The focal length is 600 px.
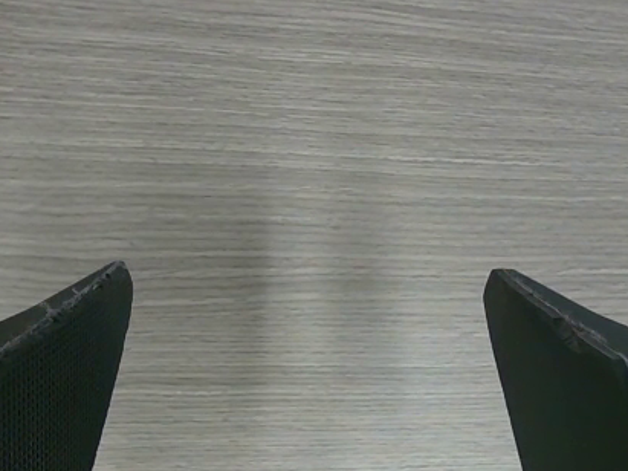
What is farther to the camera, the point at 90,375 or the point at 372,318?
the point at 372,318

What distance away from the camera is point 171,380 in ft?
0.83

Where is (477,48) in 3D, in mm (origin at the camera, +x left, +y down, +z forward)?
(-81, -92, 290)

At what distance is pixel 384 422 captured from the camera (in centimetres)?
26.4

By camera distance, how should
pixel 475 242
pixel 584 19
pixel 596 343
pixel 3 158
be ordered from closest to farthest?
1. pixel 596 343
2. pixel 3 158
3. pixel 475 242
4. pixel 584 19

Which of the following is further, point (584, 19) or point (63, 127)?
point (584, 19)

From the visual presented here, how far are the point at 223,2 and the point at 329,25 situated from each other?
0.05m

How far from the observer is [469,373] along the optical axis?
27.1 centimetres

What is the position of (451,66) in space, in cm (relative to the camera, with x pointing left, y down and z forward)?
(-6.7, -8.2, 28.7)

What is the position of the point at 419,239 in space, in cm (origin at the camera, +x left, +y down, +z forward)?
(-4.8, 0.2, 27.5)

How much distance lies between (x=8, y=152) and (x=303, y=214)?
5.05 inches

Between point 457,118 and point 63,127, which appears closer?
point 63,127

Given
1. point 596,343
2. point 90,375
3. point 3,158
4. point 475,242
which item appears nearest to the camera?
point 596,343

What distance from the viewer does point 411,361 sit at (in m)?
0.27

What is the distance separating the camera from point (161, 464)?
0.818 ft

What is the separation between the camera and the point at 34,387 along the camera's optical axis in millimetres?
100

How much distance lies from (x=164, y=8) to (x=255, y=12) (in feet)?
0.14

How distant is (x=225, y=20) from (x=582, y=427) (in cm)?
23.4

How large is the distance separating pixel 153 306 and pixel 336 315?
7.9 cm

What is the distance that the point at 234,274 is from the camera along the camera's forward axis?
0.860 feet

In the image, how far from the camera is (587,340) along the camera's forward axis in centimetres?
9.7

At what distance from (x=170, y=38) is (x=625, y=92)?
0.23 metres

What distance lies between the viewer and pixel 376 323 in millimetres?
268
